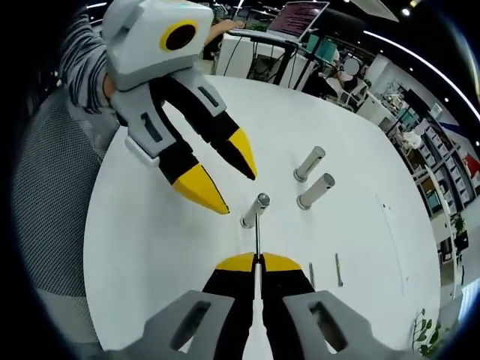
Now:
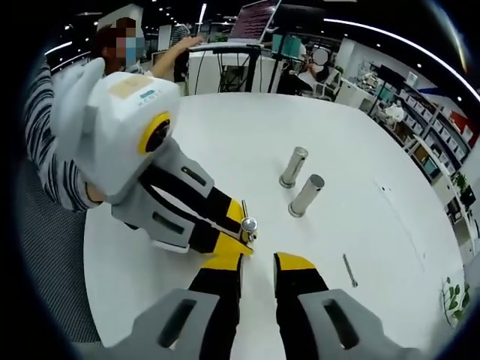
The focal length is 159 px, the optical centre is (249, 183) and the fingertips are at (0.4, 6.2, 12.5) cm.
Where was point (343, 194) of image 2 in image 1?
[347, 200]
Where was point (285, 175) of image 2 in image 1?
[300, 169]
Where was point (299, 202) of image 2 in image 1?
[308, 196]
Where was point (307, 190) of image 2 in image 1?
[317, 187]
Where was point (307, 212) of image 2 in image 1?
[313, 207]
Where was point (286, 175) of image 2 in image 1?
[300, 170]
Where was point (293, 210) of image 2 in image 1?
[301, 202]
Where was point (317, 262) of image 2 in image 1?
[312, 255]
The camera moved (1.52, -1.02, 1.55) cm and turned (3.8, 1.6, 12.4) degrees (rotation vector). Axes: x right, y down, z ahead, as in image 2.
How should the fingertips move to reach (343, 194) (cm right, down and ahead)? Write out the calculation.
In image 1: (347, 200)
Lens distortion: too large to triangulate
Depth by eye ≈ 24.5 cm
Right of the camera ≈ 16.5 cm
Down from the camera ≈ 2.0 cm
From the fingertips = (right, down, depth) - fingertips = (16.5, 2.0, 24.5) - (0.4, 6.2, 12.5) = (16.1, -4.2, 12.0) cm
Between the fingers? no
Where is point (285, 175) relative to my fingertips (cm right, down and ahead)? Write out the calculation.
In image 1: (300, 169)
Lens distortion: small
Corrected for the turn = (300, 169) rotated by (-3.8, -1.6, -12.4) degrees = (292, 170)
Parallax in x = 292 - 285 = 7 px, too small to triangulate
Depth by eye ≈ 22.8 cm
Right of the camera = (x - centre x) * depth / focal length = (285 - 249) * 22.8 / 159 = 5.2 cm
Down from the camera = (y - centre y) * depth / focal length = (175 - 183) * 22.8 / 159 = -1.1 cm
From the fingertips = (right, down, depth) - fingertips = (5.2, -1.1, 22.8) - (0.4, 6.2, 12.5) = (4.8, -7.3, 10.3) cm
Between the fingers? no
